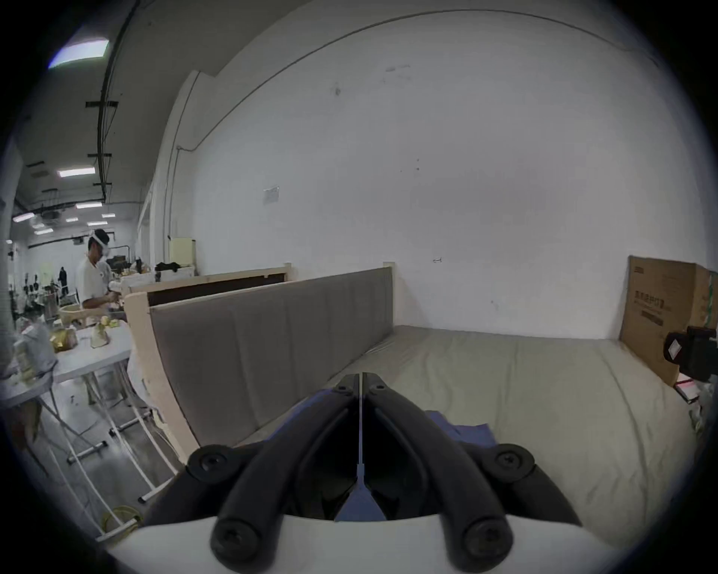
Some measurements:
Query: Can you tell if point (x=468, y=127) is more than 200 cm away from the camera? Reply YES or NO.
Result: NO
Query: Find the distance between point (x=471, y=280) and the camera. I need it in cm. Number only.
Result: 105.2
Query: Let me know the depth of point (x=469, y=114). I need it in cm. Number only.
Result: 86.4
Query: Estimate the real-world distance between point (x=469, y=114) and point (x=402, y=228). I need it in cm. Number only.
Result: 84.7
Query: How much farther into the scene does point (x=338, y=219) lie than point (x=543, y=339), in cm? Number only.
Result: 56.1
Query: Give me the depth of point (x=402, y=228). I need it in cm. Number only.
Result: 119.6
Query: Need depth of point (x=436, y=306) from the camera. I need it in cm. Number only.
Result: 116.3
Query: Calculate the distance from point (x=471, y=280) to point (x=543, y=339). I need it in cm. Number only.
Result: 53.7
